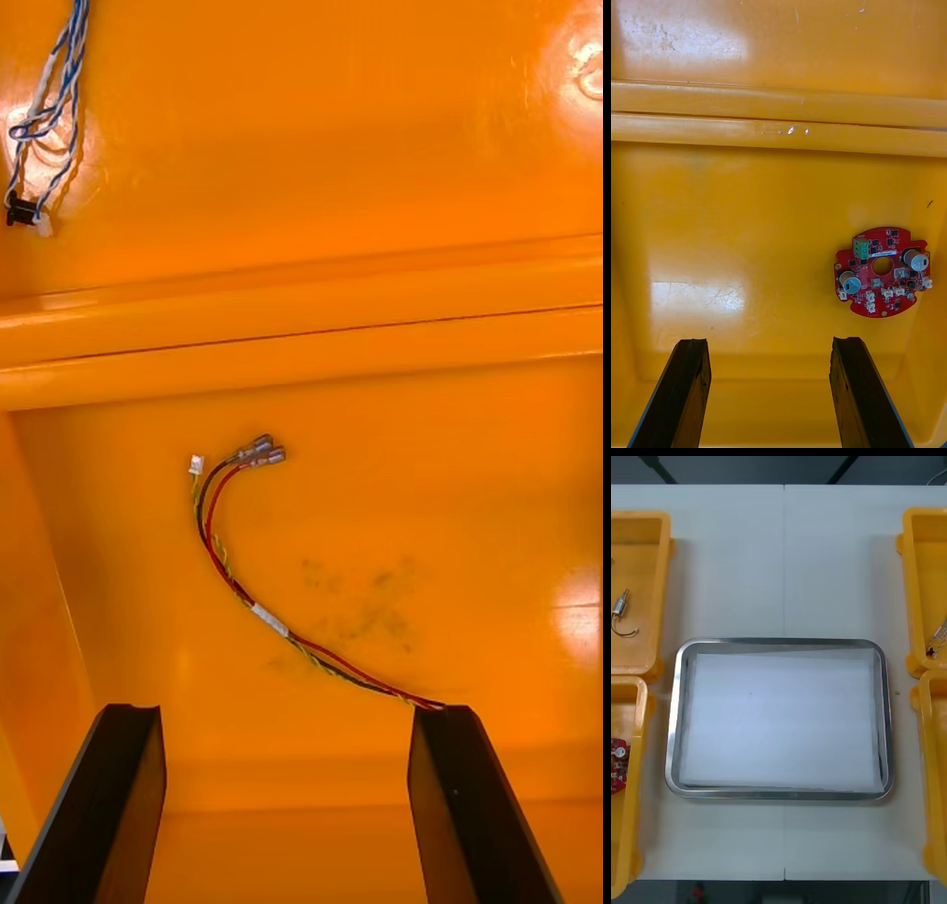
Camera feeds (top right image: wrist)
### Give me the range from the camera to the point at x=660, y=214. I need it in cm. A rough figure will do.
approximately 24 cm

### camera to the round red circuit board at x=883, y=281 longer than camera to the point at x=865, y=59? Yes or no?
yes

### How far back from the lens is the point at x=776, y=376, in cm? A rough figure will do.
approximately 31 cm

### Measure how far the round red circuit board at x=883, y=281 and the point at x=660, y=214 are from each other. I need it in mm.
approximately 212 mm

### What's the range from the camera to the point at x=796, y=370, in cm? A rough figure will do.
approximately 31 cm

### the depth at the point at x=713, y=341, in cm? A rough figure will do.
approximately 29 cm

